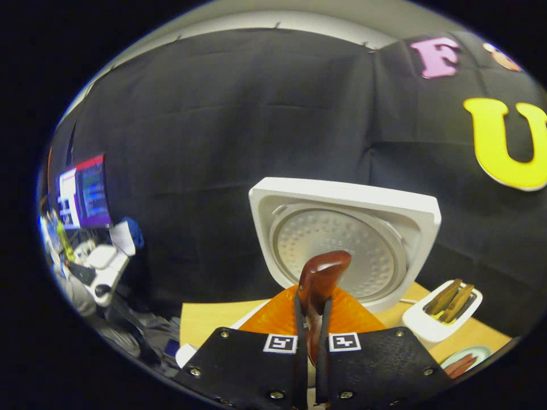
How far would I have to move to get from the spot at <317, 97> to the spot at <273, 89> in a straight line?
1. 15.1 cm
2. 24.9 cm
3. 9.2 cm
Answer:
2.
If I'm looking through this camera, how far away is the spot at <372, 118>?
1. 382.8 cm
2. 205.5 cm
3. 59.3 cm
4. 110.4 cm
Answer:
3.
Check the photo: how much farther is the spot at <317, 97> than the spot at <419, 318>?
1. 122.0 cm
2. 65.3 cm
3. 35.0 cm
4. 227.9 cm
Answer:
2.
